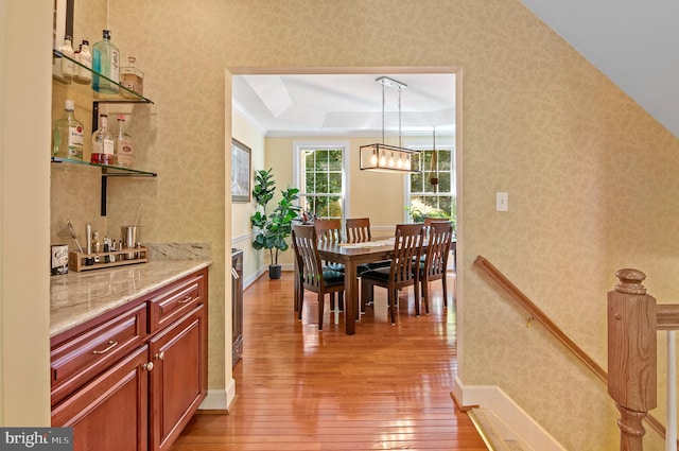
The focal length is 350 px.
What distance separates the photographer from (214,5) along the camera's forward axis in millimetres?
2121

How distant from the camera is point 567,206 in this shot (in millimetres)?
2186

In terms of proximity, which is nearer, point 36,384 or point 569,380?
point 36,384

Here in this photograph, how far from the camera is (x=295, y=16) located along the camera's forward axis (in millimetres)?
2127

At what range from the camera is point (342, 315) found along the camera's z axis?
3.95 m

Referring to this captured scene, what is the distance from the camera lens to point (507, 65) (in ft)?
7.07

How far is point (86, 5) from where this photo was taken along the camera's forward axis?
1950 mm

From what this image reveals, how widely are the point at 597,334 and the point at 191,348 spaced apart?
2.44m

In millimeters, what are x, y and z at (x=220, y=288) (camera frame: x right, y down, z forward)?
(-734, 385, 2182)

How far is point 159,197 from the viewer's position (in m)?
2.16

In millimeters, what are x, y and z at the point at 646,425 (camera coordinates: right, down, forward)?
(2040, 1325, 2355)

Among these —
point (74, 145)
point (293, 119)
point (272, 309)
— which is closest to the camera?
point (74, 145)

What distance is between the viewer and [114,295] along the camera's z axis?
128 cm

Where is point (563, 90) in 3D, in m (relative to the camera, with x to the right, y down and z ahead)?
(1.37, -0.82, 2.16)

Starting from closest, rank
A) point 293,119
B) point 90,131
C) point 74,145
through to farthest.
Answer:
point 74,145, point 90,131, point 293,119

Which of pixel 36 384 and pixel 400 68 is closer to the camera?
pixel 36 384

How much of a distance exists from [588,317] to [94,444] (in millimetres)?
2572

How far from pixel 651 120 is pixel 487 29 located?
1138 mm

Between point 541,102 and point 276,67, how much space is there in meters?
1.63

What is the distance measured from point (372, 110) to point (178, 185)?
166 inches

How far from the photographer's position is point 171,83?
2127mm

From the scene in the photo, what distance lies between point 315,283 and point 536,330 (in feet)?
6.53
